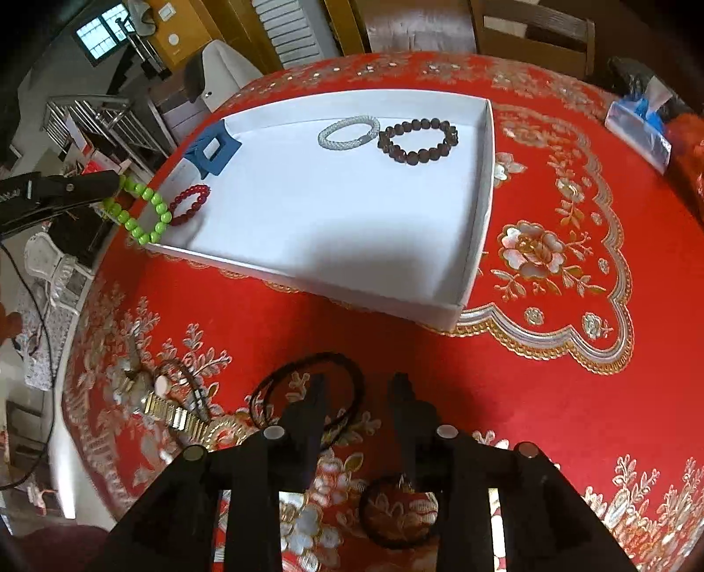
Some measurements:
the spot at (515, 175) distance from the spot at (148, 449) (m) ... 0.37
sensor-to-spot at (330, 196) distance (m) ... 0.19
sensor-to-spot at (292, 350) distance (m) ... 0.16
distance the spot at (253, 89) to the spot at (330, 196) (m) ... 0.48
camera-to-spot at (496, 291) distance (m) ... 0.14
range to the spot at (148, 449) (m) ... 0.15
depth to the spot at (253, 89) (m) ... 0.40
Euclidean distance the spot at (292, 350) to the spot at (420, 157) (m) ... 0.17
